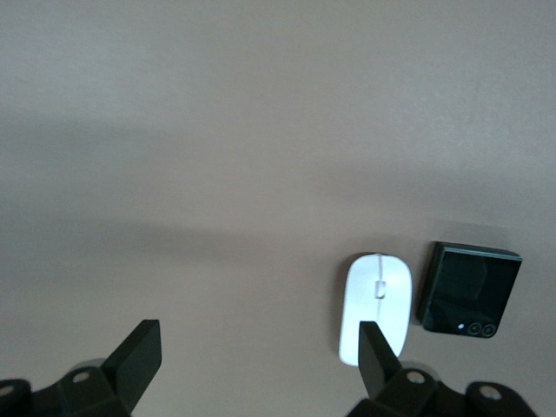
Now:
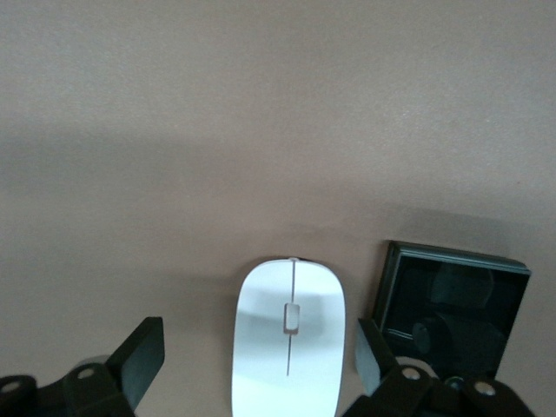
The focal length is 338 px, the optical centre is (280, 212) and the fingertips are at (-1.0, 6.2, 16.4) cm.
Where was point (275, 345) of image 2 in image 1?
[370, 305]
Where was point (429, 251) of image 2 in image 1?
[462, 248]
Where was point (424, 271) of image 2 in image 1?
[458, 260]
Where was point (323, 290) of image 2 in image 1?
[398, 273]
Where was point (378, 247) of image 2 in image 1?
[428, 245]
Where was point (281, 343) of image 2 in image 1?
[373, 304]
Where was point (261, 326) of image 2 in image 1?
[361, 293]
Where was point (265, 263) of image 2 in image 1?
[362, 257]
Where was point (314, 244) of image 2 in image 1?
[389, 244]
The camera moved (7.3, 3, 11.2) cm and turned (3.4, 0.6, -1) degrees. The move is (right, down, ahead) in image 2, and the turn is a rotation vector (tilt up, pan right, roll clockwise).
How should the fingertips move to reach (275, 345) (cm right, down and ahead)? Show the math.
In image 1: (370, 305)
Lens distortion: small
With the camera's turn undone = (370, 305) rotated by (-3.4, -0.6, 1) degrees = (366, 328)
Parallax in x = 366 − 275 = 91 px
Pixels from centre = 366 − 280 = 86 px
Depth = (focal length × move right − pixels from centre × move ahead) ÷ parallax = (338 × 7.3 − 86 × 11.2) ÷ 91 = (2467.4 − 963.2) ÷ 91 = 1504.2 ÷ 91 = 16.5 cm
Right of the camera = (x − centre x) × depth ÷ focal length = (275 − 280) × 16.5 ÷ 338 = -0.2 cm
Down from the camera = (y − centre y) × depth ÷ focal length = (345 − 212) × 16.5 ÷ 338 = 6.5 cm
From the fingertips = (right, down, depth) − fingertips = (-0.2, 6.5, 16.5) − (-1.0, 6.2, 16.4) = (0.8, 0.3, 0.1) cm
Between the fingers? yes
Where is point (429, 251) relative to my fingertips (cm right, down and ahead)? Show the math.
In image 1: (462, 248)
Lens distortion: small
With the camera's turn undone = (462, 248) rotated by (-3.4, -0.6, 1) degrees = (458, 271)
Parallax in x = 458 − 429 = 29 px
Pixels from centre = 458 − 280 = 178 px
Depth = (focal length × move right − pixels from centre × move ahead) ÷ parallax = (338 × 7.3 − 178 × 11.2) ÷ 29 = (2467.4 − 1993.6) ÷ 29 = 473.8 ÷ 29 = 16.3 cm
Right of the camera = (x − centre x) × depth ÷ focal length = (429 − 280) × 16.3 ÷ 338 = 7.2 cm
Down from the camera = (y − centre y) × depth ÷ focal length = (251 − 212) × 16.3 ÷ 338 = 1.9 cm
From the fingertips = (right, down, depth) − fingertips = (7.2, 1.9, 16.3) − (-1.0, 6.2, 16.4) = (8.2, -4.3, -0.1) cm
Between the fingers? no
